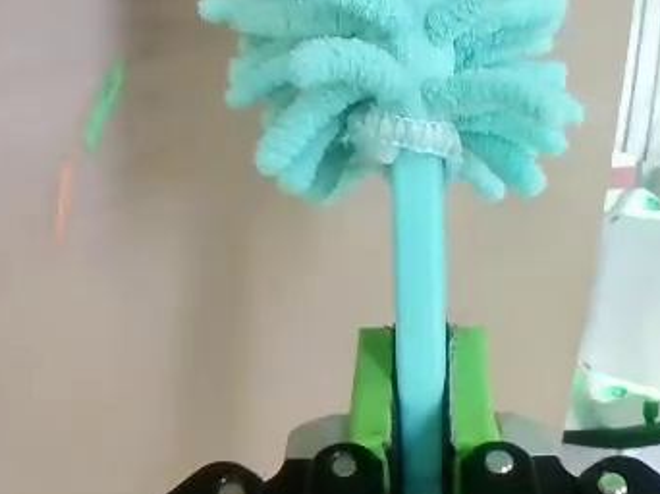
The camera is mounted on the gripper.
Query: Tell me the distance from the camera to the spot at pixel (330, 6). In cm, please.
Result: ~12.1 cm
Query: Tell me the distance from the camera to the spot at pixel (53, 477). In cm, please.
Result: ~26.0 cm
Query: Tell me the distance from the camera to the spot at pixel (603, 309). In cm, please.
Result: ~51.5 cm
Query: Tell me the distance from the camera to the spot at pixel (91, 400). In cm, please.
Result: ~26.5 cm
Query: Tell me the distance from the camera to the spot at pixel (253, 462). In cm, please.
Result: ~29.7 cm
